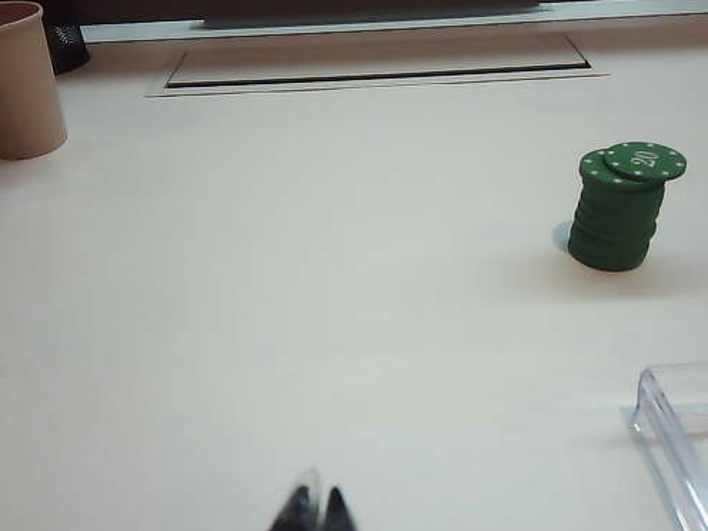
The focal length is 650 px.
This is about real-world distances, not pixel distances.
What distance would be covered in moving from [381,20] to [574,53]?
0.205m

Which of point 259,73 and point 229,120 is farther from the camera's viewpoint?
point 259,73

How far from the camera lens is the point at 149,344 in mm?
311

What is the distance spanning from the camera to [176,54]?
649mm

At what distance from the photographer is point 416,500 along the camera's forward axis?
0.235 metres

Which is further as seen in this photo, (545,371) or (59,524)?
(545,371)

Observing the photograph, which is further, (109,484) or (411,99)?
(411,99)

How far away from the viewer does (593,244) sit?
0.327 meters

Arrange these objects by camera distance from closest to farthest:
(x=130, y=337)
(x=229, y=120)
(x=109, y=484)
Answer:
(x=109, y=484)
(x=130, y=337)
(x=229, y=120)

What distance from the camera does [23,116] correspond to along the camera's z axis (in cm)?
46.1

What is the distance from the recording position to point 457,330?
30.4 cm

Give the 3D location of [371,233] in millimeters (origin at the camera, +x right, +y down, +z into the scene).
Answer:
(10, -19, 373)

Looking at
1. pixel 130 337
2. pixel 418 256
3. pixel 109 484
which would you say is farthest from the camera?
pixel 418 256

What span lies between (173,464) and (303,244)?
0.149 m

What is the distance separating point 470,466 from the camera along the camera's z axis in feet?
0.803

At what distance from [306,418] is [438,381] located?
0.193 feet

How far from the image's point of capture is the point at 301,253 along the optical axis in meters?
0.362

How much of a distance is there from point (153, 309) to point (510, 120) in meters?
0.296

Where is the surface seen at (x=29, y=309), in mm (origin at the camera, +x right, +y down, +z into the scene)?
(-165, 22, 339)

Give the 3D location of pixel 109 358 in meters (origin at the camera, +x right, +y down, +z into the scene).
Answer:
(-0.113, 0.043, 0.305)

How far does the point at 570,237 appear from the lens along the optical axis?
345 millimetres

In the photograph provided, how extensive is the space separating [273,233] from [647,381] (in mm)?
217

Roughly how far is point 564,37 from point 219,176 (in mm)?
380
